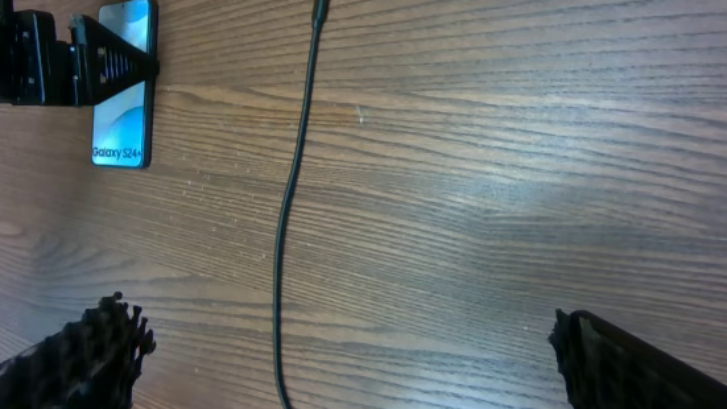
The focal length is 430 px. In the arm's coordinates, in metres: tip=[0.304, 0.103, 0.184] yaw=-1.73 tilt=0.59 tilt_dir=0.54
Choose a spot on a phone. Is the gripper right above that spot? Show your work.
Phone: at (129, 17)
Spot straight below the gripper: (476, 231)
Gap right in the picture ≈ -0.309 m
Gap up in the picture ≈ 0.181 m
Picture right, in the arm's axes = (cos(yaw), sin(yaw)) = (cos(-1.73), sin(-1.73)) = (-0.159, -0.987)
Picture up, in the arm's axes = (-sin(yaw), cos(yaw)) = (0.987, -0.159)
Move = gap right × picture right + gap up × picture up = -0.309 × (-0.159, -0.987) + 0.181 × (0.987, -0.159) = (0.228, 0.276) m
Goal = tip + move = (0.304, 0.103) + (0.228, 0.276) = (0.532, 0.379) m
Distance to move = √(0.228² + 0.276²) = 0.358 m
Lined up (within 0.02 m)? 0.358 ≥ 0.02, so no
